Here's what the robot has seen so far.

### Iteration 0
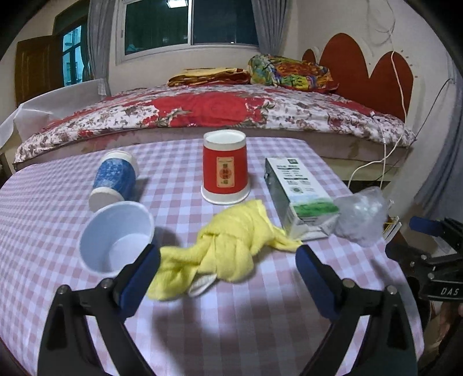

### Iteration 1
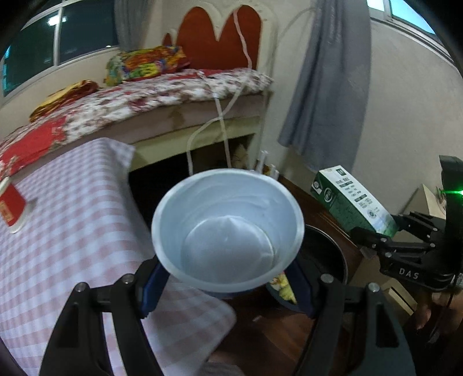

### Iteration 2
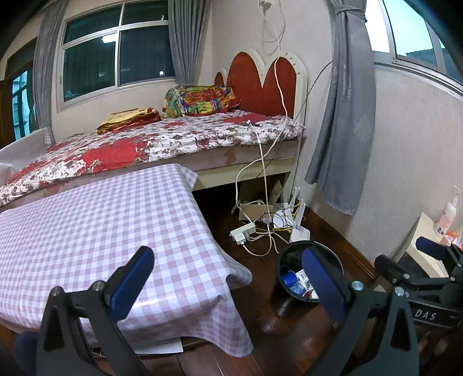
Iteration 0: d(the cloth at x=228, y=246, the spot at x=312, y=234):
10.0cm.
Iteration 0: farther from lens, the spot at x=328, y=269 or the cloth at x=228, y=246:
The cloth at x=228, y=246.
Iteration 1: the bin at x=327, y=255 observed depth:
43.0cm.
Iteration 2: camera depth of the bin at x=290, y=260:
60.0cm.
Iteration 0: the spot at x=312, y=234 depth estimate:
17.3cm.
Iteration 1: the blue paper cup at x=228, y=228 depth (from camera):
12.3cm.
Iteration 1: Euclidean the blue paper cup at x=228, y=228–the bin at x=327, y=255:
44.4cm.
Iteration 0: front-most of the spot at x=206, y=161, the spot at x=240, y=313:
The spot at x=240, y=313.
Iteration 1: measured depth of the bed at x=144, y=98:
42.3cm.
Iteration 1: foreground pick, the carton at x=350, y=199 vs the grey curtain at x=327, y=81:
The carton.
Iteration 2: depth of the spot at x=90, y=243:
30.3cm.
